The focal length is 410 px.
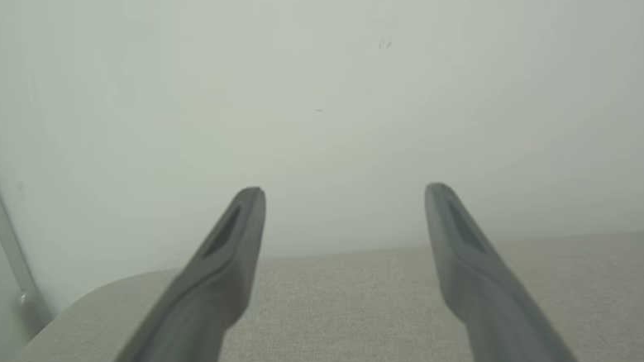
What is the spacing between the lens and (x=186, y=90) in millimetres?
641

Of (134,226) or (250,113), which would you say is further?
(134,226)

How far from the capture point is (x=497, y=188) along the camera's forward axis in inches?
25.95

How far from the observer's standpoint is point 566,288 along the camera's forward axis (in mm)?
379

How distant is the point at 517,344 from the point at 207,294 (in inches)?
2.18

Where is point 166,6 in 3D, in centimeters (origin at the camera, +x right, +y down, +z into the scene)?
(-22.2, -25.3, 59.9)

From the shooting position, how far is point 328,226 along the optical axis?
70.7cm

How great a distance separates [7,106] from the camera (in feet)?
2.207

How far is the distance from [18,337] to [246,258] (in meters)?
0.877

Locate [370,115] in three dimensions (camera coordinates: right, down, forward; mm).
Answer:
(78, -104, 632)

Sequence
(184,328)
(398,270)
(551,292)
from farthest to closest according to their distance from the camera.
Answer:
1. (398,270)
2. (551,292)
3. (184,328)

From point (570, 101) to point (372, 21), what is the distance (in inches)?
13.21

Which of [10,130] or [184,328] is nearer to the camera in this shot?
[184,328]

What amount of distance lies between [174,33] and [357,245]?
0.445m

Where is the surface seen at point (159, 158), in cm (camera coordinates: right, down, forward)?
(-25.9, -3.8, 68.7)

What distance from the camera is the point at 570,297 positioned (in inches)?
14.40

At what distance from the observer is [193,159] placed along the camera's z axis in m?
0.684

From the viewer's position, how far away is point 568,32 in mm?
564

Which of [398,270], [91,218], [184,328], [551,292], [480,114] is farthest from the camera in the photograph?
[91,218]

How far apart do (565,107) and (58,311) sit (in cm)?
98.4

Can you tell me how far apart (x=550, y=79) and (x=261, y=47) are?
44.3 centimetres

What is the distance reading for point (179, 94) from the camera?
0.645 metres

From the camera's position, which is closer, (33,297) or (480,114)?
(480,114)
